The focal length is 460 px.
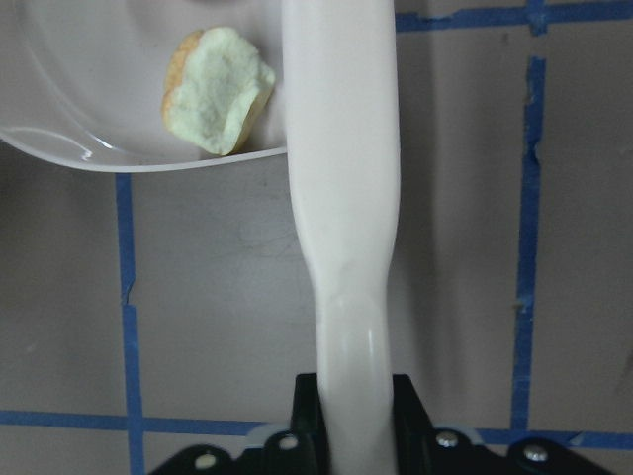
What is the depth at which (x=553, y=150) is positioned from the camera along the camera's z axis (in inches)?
10.12

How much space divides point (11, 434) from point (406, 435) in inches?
12.29

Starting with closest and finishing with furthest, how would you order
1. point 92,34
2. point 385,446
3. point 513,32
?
point 385,446 < point 513,32 < point 92,34

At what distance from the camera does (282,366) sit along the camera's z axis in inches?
11.32

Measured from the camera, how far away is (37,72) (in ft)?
0.902

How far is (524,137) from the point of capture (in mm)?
258

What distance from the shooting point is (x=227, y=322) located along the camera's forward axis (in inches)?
11.35

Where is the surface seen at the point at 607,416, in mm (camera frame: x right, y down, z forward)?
(171, 105, 270)

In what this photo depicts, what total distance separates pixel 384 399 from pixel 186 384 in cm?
18.8

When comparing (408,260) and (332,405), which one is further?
(408,260)

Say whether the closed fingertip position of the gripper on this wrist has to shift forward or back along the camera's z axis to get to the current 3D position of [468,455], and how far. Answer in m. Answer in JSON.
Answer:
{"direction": "back", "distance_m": 0.053}

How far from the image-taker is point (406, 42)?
259 mm

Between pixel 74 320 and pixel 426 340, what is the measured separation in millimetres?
225

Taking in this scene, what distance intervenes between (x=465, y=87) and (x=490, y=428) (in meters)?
0.202

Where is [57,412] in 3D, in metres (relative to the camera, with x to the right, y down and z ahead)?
(-0.175, 0.117, 0.307)

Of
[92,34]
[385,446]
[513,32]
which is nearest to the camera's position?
[385,446]

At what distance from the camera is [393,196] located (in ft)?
0.521

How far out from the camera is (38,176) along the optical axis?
0.954ft

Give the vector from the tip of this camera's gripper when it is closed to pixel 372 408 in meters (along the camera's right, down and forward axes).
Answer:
(0.005, -0.004, -0.015)

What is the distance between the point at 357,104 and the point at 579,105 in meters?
0.166

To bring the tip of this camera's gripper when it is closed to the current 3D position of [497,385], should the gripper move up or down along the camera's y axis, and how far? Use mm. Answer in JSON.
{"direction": "down", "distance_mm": 31}

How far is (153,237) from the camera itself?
0.287 metres

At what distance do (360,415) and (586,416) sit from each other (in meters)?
0.198

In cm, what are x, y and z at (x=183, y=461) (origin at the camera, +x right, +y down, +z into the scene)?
(-3.1, 5.1, 10.4)

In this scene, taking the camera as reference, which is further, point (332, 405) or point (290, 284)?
point (290, 284)

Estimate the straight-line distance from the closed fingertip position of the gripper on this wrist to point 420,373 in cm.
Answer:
13.1
